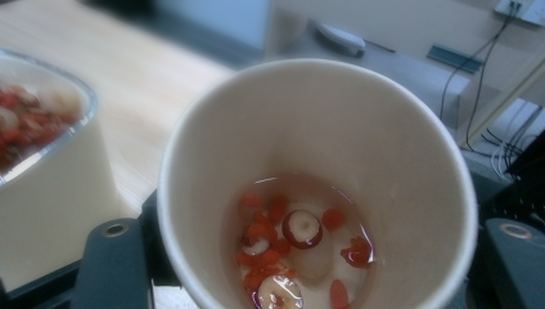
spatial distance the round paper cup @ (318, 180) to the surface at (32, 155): 17 cm
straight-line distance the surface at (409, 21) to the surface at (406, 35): 6 cm
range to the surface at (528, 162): 114 cm
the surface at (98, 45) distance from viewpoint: 47 cm
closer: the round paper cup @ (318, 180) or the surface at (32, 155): The round paper cup @ (318, 180)
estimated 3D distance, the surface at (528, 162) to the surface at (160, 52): 143 cm
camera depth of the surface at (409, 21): 119 cm
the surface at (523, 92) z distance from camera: 114 cm
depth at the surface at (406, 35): 123 cm
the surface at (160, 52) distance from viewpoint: 48 cm
